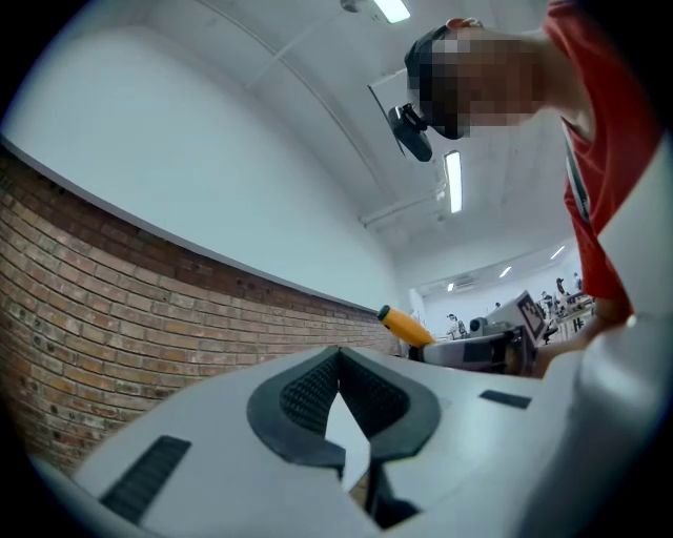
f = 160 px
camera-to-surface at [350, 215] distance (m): 2.25
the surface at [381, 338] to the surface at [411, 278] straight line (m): 1.76
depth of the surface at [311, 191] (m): 1.52
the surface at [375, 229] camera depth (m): 3.23
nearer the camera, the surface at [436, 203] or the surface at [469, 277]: surface at [436, 203]
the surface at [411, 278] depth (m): 3.48
